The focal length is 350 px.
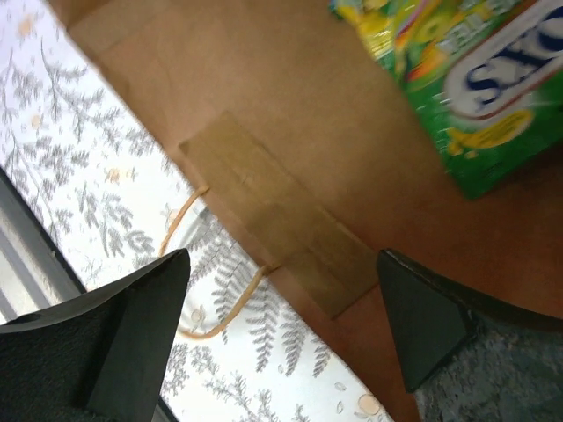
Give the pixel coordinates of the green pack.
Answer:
(466, 79)

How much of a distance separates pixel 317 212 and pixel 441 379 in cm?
14.3

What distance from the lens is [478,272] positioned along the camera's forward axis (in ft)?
0.653

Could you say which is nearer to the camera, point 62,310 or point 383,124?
point 62,310

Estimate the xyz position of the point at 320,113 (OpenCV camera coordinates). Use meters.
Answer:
(0.024, -0.068, 0.232)

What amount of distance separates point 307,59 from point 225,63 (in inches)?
2.42

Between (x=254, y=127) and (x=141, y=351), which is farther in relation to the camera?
(x=254, y=127)

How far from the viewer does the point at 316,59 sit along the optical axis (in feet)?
0.780

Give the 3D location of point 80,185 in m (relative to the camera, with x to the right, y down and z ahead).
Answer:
(-0.164, -0.023, 0.274)

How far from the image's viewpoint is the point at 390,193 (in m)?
0.216

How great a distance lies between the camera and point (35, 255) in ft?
0.904

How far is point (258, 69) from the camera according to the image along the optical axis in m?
0.247

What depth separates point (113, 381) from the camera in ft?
0.284

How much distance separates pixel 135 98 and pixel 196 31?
7.1 centimetres

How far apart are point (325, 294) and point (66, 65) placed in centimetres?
28.8

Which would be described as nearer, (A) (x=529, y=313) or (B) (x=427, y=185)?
(A) (x=529, y=313)

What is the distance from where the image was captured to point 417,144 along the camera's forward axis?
0.216m

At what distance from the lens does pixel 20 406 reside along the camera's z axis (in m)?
0.060
